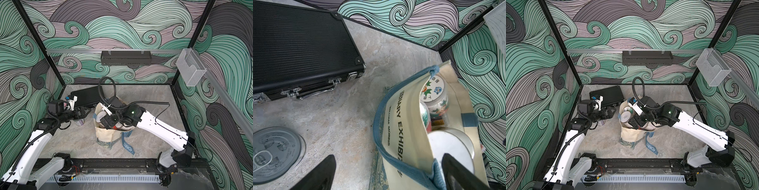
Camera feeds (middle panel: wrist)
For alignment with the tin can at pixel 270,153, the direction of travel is left.
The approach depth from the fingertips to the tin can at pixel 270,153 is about 0.05 m.
